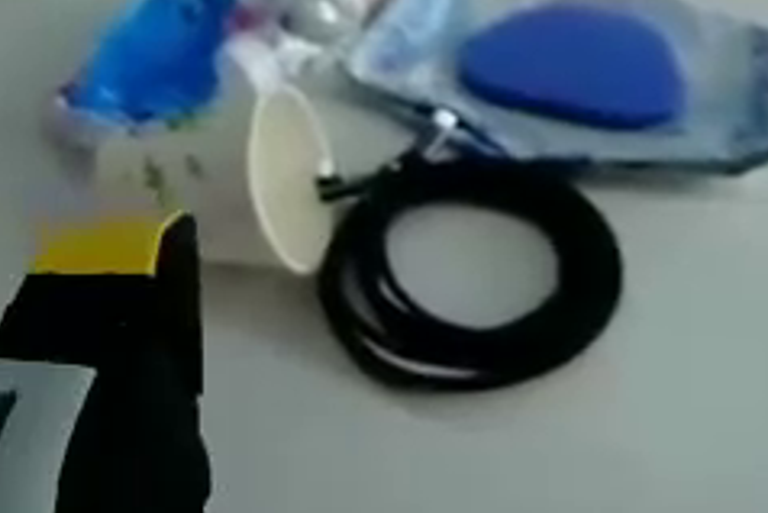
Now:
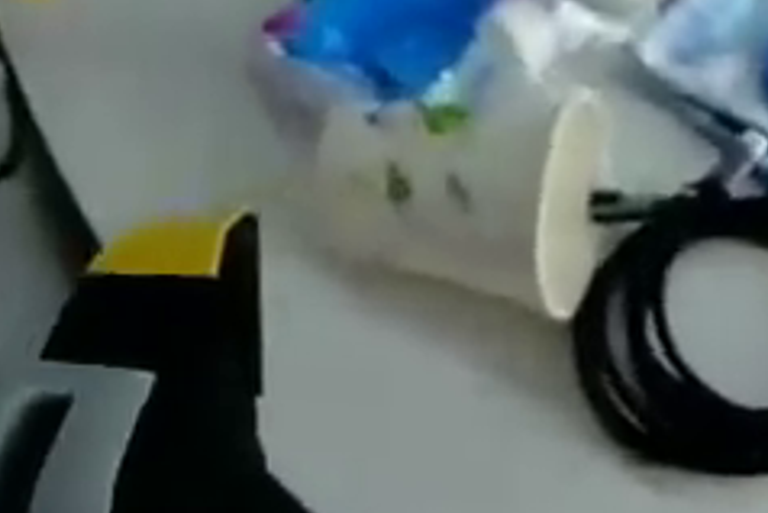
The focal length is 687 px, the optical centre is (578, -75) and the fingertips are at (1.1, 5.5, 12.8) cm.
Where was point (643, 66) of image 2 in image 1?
[355, 78]
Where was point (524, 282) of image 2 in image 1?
[255, 233]
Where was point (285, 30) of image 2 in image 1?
[70, 91]
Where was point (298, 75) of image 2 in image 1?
[80, 124]
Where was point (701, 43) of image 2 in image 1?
[401, 52]
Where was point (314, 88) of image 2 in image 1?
[91, 132]
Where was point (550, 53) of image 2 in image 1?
[275, 78]
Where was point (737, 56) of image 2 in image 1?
[434, 58]
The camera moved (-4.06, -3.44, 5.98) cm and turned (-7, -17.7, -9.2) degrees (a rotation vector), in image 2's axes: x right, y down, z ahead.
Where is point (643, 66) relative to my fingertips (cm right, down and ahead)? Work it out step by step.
Same point in image 1: (355, 78)
Lens distortion: small
With the camera's turn undone = (355, 78) rotated by (7, 17.7, 9.2) degrees = (562, -33)
Disparity in y = -33 - 66 = -99 px
Pixels from centre = -33 - (-75) = 42 px
Depth = (focal length · move down - pixels from centre · move ahead) / disparity = (687 · (-3.44) - 42 · 5.98) / (-99) = (-2363.28 - 251.16) / (-99) = -2614.44 / (-99) = 26.4 cm
Right of the camera = (x - centre x) · depth / focal length = (643 - 578) · 26.4 / 687 = 2.5 cm
Down from the camera = (y - centre y) · depth / focal length = (66 - (-75)) · 26.4 / 687 = 5.4 cm
From the fingertips = (right, down, depth) - fingertips = (2.5, 5.4, 26.4) - (1.1, 5.5, 12.8) = (1.4, -0.1, 13.6) cm
If I closed now, would that point be between the fingertips? no
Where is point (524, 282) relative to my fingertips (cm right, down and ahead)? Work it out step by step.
Same point in image 1: (255, 233)
Lens distortion: large, but it mostly cancels out here
With the camera's turn undone = (255, 233) rotated by (7, 17.7, 9.2) degrees = (463, 82)
Disparity in y = 82 - 282 = -200 px
Pixels from centre = 82 - (-75) = 157 px
Depth = (focal length · move down - pixels from centre · move ahead) / disparity = (687 · (-3.44) - 157 · 5.98) / (-200) = (-2363.28 - 938.86) / (-200) = -3302.14 / (-200) = 16.5 cm
Right of the camera ≈ -1.4 cm
Down from the camera ≈ 9.5 cm
From the fingertips = (right, down, depth) - fingertips = (-1.4, 9.5, 16.5) - (1.1, 5.5, 12.8) = (-2.5, 4.0, 3.7) cm
If I closed now, would that point be between the fingertips? no
